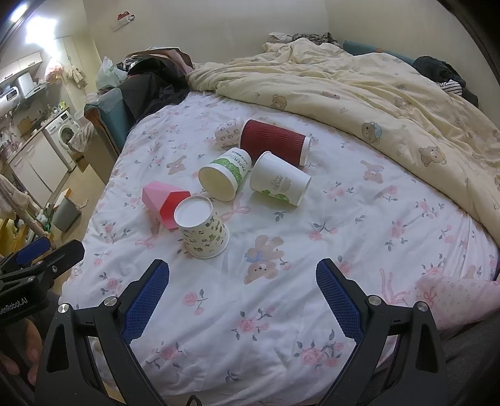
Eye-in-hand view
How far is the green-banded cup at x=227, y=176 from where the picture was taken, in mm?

284 mm or so.

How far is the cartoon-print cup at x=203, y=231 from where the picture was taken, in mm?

231 mm or so.

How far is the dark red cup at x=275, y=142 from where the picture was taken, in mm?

331 mm or so.

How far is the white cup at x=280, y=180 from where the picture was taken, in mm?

271 mm or so.

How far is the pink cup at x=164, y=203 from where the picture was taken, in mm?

265 mm or so.

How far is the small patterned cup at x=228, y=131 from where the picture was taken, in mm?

406 mm or so.

